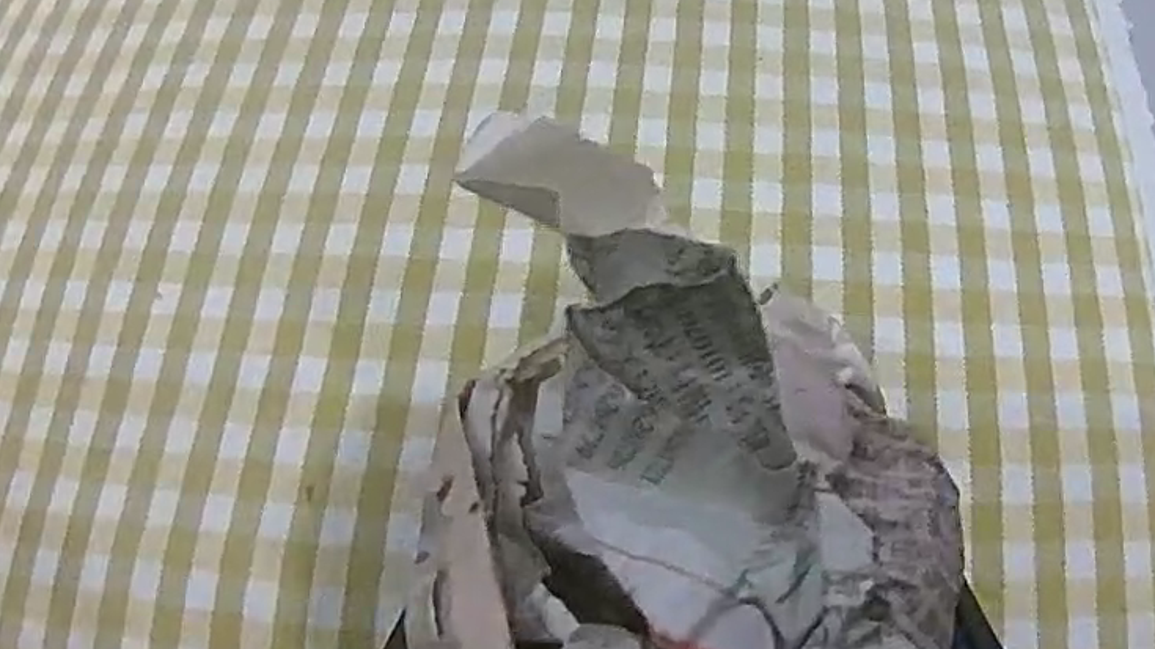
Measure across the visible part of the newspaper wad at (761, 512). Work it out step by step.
Physical size ≈ 5.0 cm
Edges: (425, 522), (956, 507)
Size in the image = sqrt((956 - 425)^2 + (522 - 507)^2) = 531 px
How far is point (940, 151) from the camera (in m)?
0.15
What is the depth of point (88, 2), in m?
0.15
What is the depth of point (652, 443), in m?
0.08
